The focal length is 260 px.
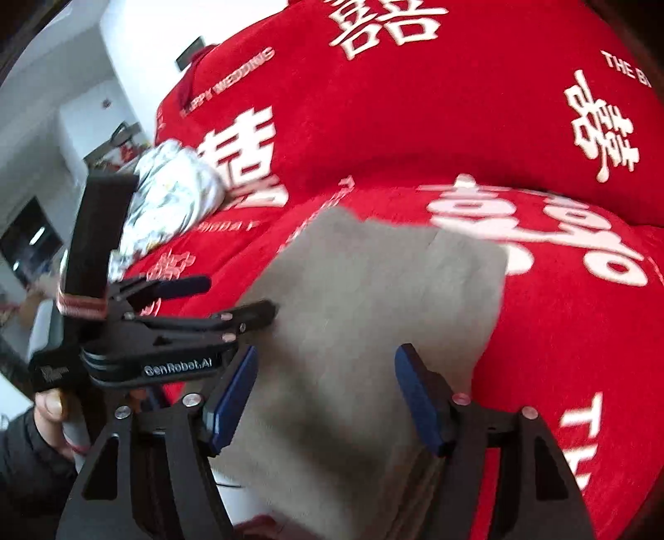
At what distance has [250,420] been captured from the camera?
136mm

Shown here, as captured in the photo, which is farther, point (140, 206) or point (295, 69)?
point (140, 206)

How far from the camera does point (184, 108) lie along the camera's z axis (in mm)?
645

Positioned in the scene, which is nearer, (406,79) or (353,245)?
(353,245)

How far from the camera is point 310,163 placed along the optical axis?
52.5cm

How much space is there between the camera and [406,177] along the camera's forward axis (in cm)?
45.4

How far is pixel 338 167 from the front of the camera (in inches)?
19.89

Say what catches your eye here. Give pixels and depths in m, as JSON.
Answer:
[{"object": "grey garment", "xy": [372, 300], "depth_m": 0.179}]

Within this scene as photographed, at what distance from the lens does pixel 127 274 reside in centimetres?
58.9

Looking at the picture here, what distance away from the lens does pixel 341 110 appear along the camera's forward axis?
427 millimetres

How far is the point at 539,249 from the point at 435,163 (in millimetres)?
263

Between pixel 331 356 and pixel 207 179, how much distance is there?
0.694 meters

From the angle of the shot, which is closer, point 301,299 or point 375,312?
point 375,312

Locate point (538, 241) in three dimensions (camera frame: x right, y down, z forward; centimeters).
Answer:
(25.5, -5.1, 22.4)

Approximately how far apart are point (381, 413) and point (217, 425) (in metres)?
0.090

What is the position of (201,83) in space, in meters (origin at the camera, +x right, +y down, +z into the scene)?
(-0.404, -0.651, 0.563)

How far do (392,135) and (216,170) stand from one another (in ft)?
1.852

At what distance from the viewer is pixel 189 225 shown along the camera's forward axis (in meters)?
0.634
